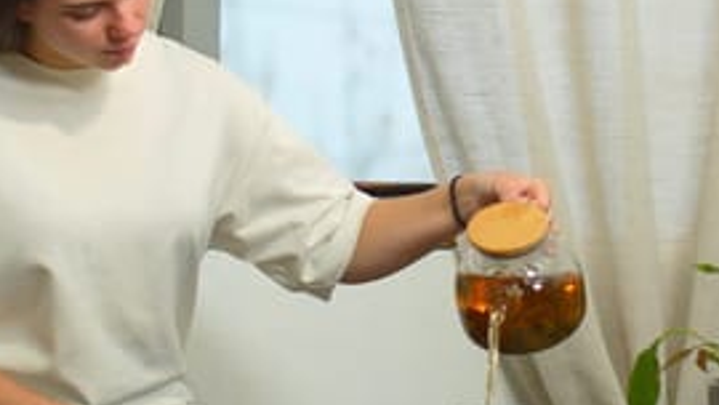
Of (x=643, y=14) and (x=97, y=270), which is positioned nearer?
(x=97, y=270)

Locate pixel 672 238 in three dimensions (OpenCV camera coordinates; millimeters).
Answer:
(461, 53, 3457)

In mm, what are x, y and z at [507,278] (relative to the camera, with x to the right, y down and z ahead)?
(170, 88, 2712)

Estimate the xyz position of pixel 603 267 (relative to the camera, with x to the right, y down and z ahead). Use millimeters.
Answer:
(352, 94, 3397)

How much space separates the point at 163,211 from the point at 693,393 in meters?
0.95

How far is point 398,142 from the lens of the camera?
3.50 m

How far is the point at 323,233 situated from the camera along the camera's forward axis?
2995 millimetres

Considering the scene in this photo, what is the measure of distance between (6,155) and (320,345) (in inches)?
30.1

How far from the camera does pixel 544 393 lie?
3387mm

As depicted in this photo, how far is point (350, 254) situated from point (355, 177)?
1.65 ft

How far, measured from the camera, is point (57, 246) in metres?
2.75

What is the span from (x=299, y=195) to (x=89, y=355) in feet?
1.23

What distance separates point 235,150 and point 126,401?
1.16 ft

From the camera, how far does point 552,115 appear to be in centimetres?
338

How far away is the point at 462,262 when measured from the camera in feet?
9.02

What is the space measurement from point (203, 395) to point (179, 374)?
0.39 meters

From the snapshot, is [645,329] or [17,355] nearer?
[17,355]

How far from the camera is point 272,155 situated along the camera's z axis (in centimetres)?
300

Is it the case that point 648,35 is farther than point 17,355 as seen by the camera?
Yes

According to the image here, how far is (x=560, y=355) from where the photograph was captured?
335 centimetres

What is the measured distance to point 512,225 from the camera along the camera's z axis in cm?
272
